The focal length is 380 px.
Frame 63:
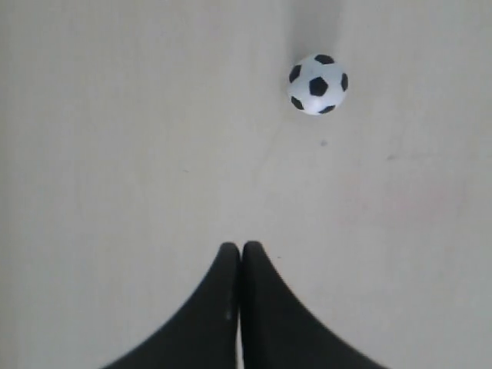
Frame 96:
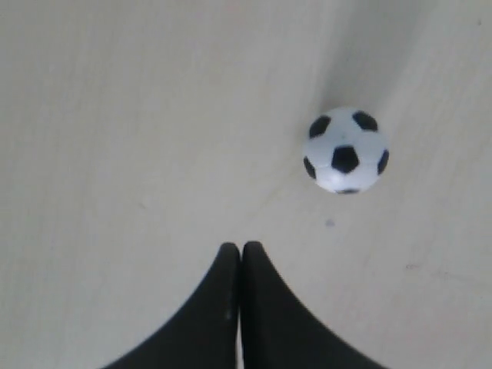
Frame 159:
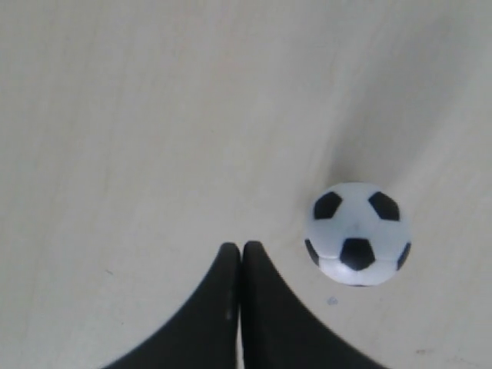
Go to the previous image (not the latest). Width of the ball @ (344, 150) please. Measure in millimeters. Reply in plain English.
The true width of the ball @ (344, 150) is 31 millimeters.
